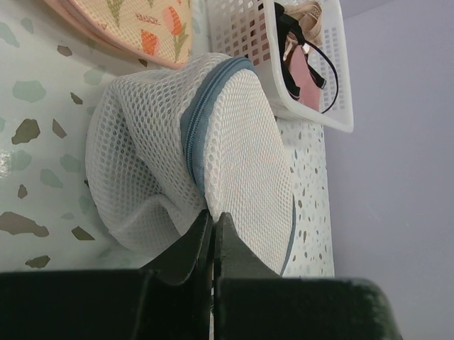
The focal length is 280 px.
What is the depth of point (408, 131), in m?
0.670
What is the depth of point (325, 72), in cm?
54.7
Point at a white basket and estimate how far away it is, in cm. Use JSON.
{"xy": [243, 28], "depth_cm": 29.9}
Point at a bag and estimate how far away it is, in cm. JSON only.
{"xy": [183, 142], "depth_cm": 13.1}
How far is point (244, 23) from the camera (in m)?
0.296
